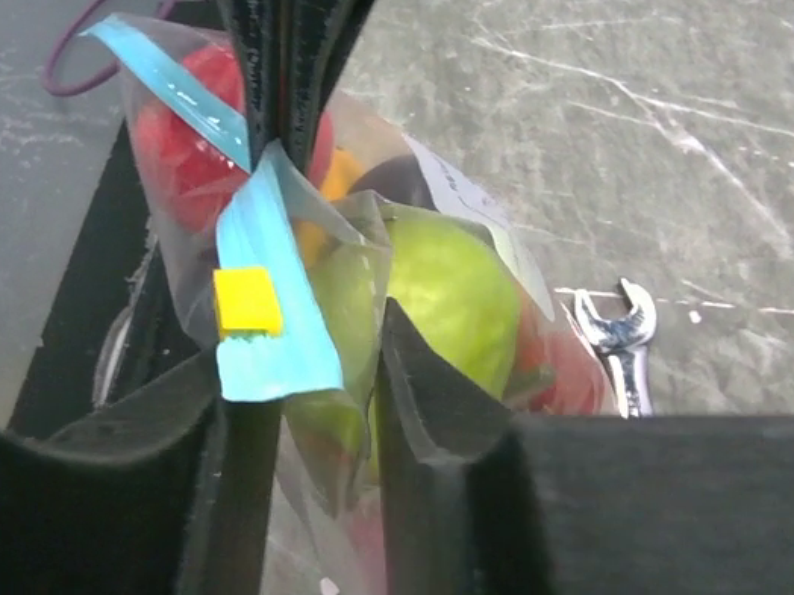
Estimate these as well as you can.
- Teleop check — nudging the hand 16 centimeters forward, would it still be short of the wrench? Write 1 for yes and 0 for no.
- 0
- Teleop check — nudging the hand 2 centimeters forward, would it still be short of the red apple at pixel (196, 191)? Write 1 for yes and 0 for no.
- 1
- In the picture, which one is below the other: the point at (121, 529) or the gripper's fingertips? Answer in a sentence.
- In the picture, the point at (121, 529) is below the gripper's fingertips.
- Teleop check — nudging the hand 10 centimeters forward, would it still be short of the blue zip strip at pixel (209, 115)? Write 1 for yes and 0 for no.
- 0
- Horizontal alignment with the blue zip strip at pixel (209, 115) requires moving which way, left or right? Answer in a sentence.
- Pretty sure it's left.
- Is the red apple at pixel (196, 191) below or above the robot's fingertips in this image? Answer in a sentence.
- The red apple at pixel (196, 191) appears above the robot's fingertips in the image.
